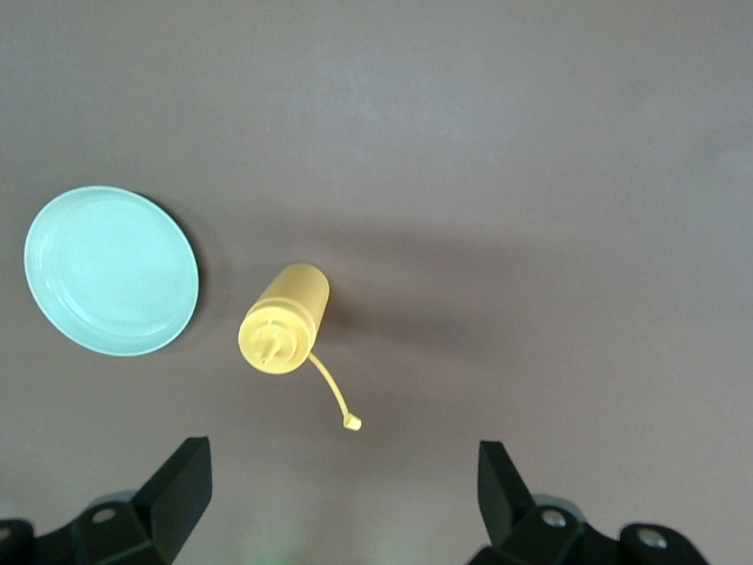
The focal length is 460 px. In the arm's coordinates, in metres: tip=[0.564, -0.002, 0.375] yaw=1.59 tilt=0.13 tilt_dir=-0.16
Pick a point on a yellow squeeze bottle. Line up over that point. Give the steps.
Yellow squeeze bottle: at (278, 332)
Spot straight below the gripper: (373, 258)
Error right in the image ≈ -0.075 m
Error up in the image ≈ -0.030 m
Image right, in the arm's axes = (cos(yaw), sin(yaw)) = (cos(1.59), sin(1.59)) = (-0.019, 1.000)
Image up, in the arm's axes = (-sin(yaw), cos(yaw)) = (-1.000, -0.019)
Move = error right × image right + error up × image up = -0.075 × (-0.019, 1.000) + (-0.030) × (-1.000, -0.019) = (0.031, -0.074) m
New position = tip + move = (0.564, -0.002) + (0.031, -0.074) = (0.595, -0.076) m
Distance to move = √(0.031² + (-0.074)²) = 0.080 m
Lined up before the move (within 0.02 m)? 0.080 ≥ 0.02, so no
